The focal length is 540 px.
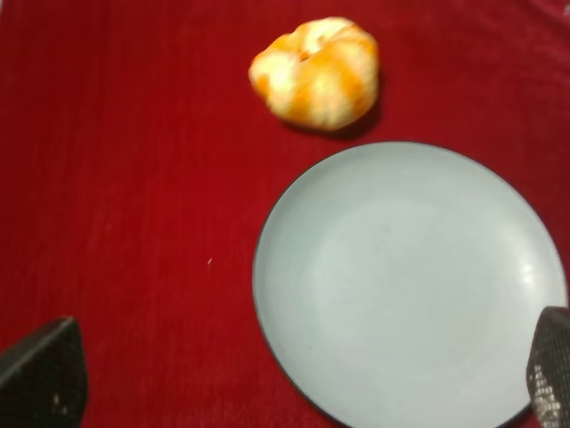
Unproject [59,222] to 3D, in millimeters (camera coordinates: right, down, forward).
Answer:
(-174, 8, 423)

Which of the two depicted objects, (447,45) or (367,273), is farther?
(447,45)

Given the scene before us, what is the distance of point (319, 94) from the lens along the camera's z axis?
429mm

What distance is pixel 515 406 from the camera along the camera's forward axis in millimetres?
360

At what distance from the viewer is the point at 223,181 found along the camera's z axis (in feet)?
1.445

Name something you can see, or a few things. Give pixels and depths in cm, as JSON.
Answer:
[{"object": "grey-green plate", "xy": [410, 285], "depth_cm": 40.5}]

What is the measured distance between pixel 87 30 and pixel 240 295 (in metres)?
0.290

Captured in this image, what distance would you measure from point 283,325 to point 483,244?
166 millimetres

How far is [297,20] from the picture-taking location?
1.677 feet

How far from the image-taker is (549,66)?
0.494 m

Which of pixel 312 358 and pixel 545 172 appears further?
pixel 545 172

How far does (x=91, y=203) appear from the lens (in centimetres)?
43.0

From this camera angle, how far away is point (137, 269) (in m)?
0.408

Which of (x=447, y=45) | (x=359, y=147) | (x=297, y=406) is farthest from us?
(x=447, y=45)

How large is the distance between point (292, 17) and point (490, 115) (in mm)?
201

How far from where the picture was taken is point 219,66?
488mm

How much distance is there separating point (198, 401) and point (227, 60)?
0.292 m

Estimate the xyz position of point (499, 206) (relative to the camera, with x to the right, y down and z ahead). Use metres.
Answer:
(0.166, -0.004, 0.422)
